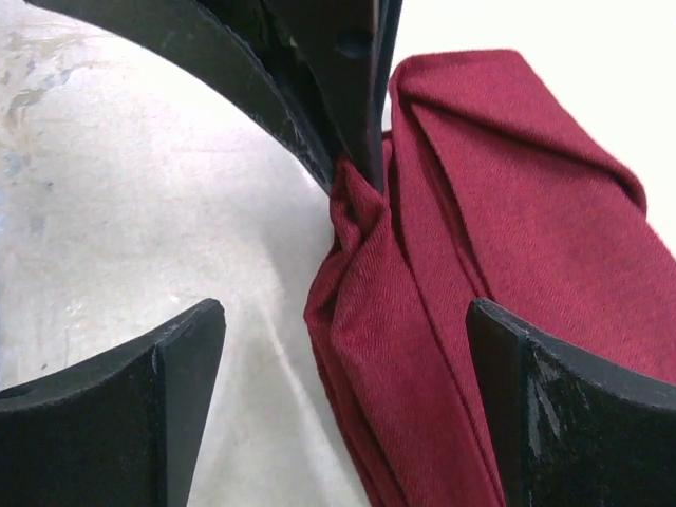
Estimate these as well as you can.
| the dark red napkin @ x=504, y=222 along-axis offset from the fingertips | 5 cm. |
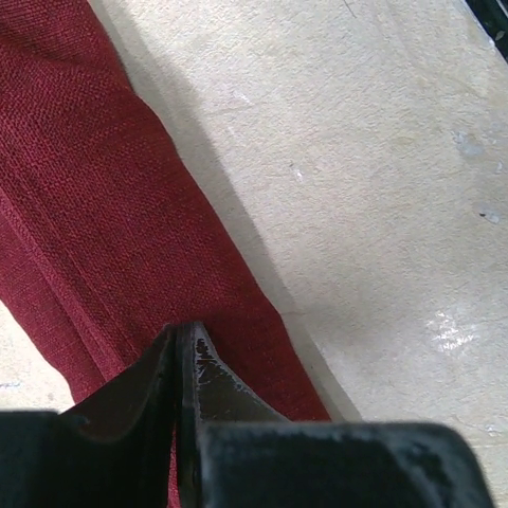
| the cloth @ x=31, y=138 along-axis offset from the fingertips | 5 cm. |
